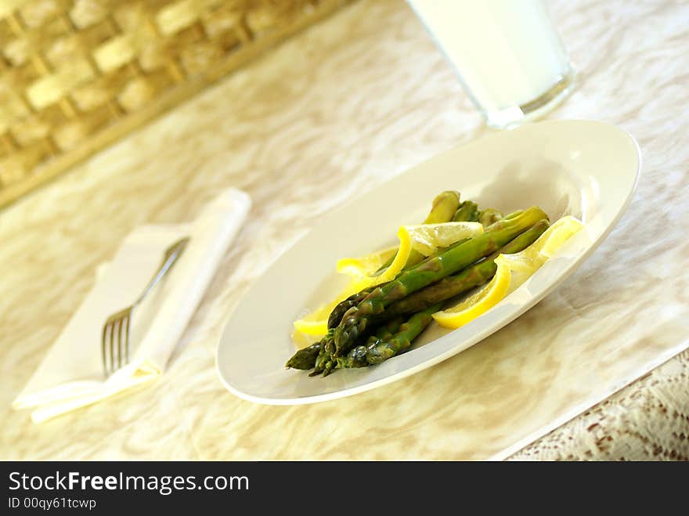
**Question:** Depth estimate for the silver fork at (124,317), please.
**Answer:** around 92.8 cm

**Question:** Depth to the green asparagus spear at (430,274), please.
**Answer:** around 72.1 cm

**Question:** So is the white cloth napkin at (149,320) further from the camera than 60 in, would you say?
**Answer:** no

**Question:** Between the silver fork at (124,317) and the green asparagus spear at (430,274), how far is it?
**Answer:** around 29.0 cm

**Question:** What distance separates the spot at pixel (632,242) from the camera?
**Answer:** around 72.2 cm

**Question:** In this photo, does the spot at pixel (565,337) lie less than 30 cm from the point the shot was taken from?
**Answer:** no

